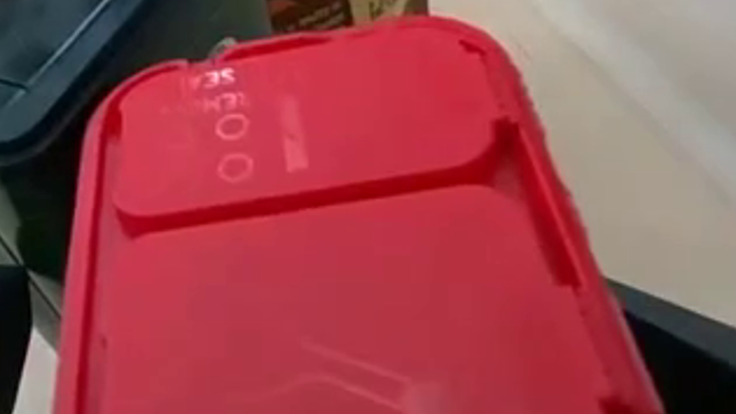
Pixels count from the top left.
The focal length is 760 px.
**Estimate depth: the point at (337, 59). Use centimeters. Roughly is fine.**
9 cm.

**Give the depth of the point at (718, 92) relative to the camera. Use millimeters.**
187 mm.

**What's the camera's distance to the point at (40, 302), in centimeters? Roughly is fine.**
11 cm.

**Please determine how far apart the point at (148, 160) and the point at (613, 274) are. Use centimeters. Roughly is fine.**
11 cm.

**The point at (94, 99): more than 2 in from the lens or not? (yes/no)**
Yes.

